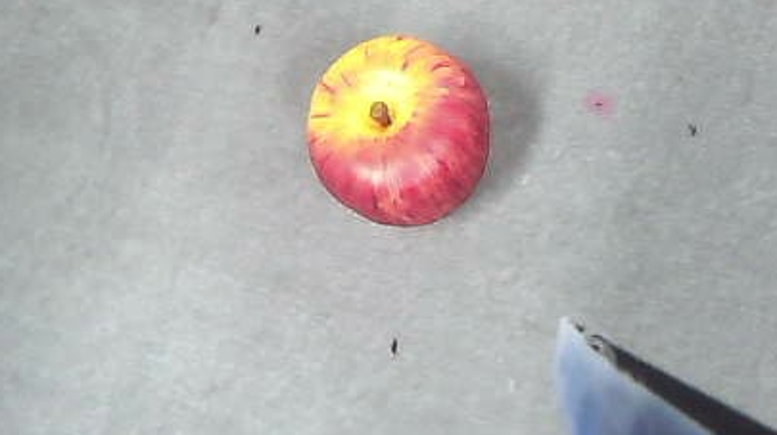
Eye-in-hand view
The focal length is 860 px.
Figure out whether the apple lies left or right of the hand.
right
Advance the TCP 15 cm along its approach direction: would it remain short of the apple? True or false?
true
